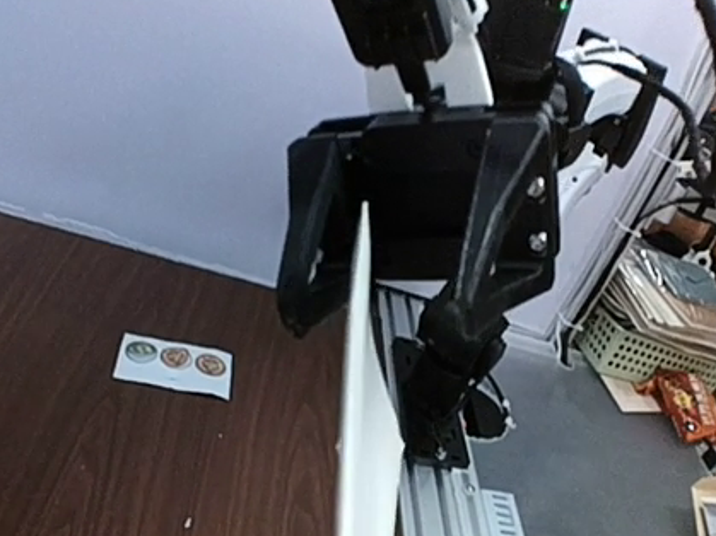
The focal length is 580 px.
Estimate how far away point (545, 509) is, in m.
0.543
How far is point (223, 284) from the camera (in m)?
0.699
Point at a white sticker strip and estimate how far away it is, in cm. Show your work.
Position in the image: (178, 366)
Opposite edges: (118, 355), (231, 376)
Apparent span = sqrt((231 - 118)^2 + (376 - 355)^2) = 115 px
Real span ≈ 11.6 cm
Distance = focal length * real span / apparent span = 580 * 11.6 / 115 = 58.5 cm
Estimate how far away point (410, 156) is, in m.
0.209
